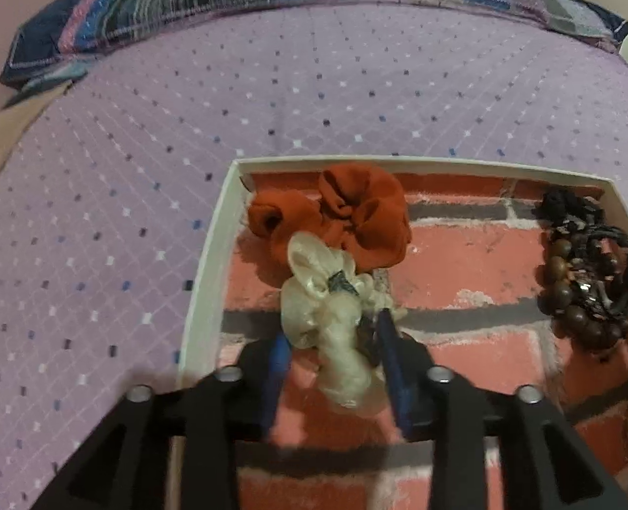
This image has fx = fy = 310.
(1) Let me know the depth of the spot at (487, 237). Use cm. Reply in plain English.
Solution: I'd say 19.0 cm.
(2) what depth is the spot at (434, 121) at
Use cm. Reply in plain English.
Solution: That's 25.7 cm.
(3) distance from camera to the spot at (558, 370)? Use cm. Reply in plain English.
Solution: Depth: 13.6 cm.
